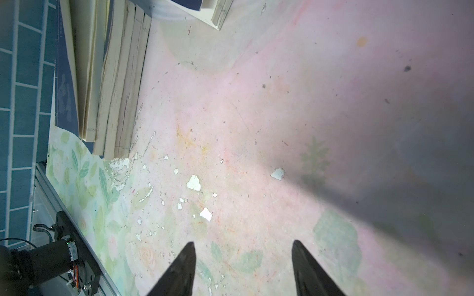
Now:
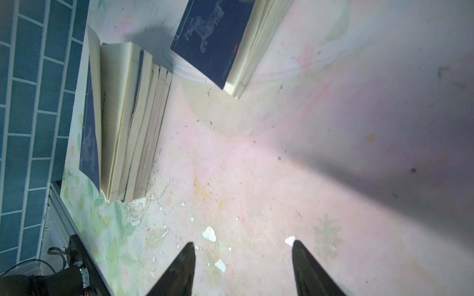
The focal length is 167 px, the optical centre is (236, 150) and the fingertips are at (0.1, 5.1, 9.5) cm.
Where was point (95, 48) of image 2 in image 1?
out of view
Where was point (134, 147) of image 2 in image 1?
[111, 96]
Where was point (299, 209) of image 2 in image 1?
[285, 138]
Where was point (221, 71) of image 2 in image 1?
out of view
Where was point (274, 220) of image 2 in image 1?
[260, 155]
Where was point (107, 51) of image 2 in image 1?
out of view
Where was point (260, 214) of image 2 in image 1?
[245, 151]
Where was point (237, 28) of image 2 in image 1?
out of view
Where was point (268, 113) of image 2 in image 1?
[251, 39]
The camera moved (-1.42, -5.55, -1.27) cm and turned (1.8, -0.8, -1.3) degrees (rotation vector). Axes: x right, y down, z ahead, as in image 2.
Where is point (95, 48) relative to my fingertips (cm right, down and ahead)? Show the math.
Match in image 1: out of view, so can't triangulate
Depth ~ 20.2 cm
Right of the camera ~ -17.2 cm
Down from the camera ~ -11.6 cm
Offset = (right, down, depth) - fingertips = (-17.2, -11.6, 20.2) - (0.1, 5.1, 9.5) = (-17.3, -16.7, 10.7) cm
Would the fingertips close on that exact spot? no
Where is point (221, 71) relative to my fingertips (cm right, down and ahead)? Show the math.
Match in image 1: out of view, so can't triangulate
Depth ~ 17.3 cm
Right of the camera ~ -1.6 cm
Down from the camera ~ -7.7 cm
Offset = (right, down, depth) - fingertips = (-1.6, -7.7, 17.3) - (0.1, 5.1, 9.5) = (-1.7, -12.8, 7.8) cm
Would the fingertips close on that exact spot? no
